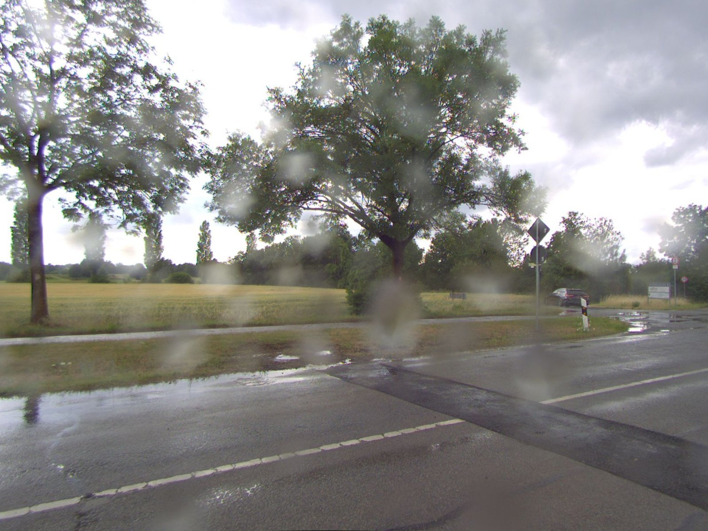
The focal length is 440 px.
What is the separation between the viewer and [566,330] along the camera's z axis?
40.3ft

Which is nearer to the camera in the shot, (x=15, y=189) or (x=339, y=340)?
(x=339, y=340)

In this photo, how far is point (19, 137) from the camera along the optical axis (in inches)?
416

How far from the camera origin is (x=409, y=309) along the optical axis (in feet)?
66.0

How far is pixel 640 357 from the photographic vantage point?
8.48m

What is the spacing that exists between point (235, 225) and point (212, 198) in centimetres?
359

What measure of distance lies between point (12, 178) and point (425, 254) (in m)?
64.7

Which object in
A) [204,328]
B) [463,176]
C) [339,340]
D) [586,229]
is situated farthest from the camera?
[586,229]

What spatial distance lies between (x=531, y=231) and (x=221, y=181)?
11.7 meters

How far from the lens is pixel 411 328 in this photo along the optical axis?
13.3 meters

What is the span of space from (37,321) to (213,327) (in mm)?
5412

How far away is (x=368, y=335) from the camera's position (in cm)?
1155

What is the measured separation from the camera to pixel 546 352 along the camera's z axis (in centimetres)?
905

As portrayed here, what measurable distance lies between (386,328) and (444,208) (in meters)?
12.3

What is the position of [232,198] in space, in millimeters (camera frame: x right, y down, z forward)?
(-5105, -2716, 18038)

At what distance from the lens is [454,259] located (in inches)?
2816

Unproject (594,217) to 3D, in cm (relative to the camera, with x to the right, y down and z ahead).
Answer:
(3134, -609, 5896)

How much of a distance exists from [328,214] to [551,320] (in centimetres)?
1321

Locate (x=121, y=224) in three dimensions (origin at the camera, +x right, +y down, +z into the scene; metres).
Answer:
(-8.98, -1.54, 16.38)

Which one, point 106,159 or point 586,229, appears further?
point 586,229

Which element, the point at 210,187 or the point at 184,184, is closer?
the point at 184,184

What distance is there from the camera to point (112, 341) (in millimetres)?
9519

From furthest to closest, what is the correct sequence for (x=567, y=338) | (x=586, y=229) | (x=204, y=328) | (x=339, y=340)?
(x=586, y=229) > (x=204, y=328) > (x=567, y=338) > (x=339, y=340)
